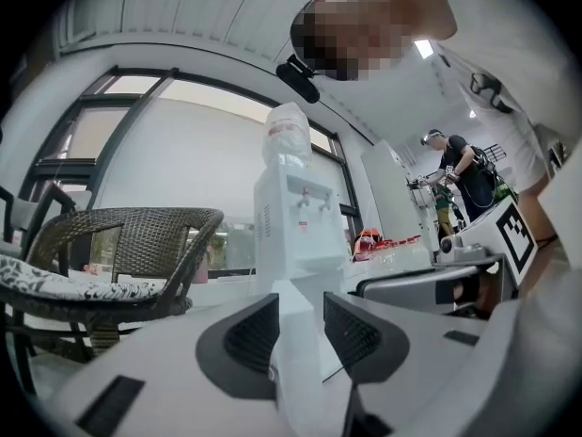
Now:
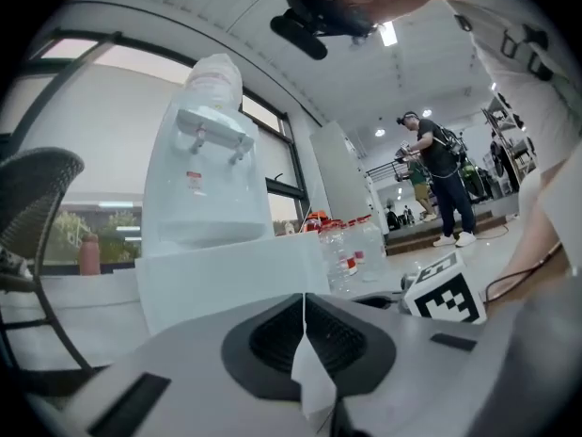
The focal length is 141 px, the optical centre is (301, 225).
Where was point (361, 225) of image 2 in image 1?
[411, 245]
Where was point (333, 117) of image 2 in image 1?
[381, 132]
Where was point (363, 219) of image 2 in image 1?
[413, 240]
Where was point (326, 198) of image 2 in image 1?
[378, 217]
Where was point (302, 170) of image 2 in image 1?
[354, 189]
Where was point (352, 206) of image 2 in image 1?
[402, 225]
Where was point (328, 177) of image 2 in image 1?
[380, 196]
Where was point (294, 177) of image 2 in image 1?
[347, 196]
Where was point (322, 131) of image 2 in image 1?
[373, 151]
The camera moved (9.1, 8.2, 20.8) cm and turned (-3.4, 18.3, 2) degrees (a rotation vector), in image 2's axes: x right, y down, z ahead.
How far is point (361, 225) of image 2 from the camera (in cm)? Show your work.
Same point in image 1: (411, 245)
Lens distortion: too large to triangulate
Depth by eye ≈ 110.7 cm
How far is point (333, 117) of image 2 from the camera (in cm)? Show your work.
Same point in image 1: (381, 132)
Lens distortion: too large to triangulate
Depth by eye ≈ 256.3 cm
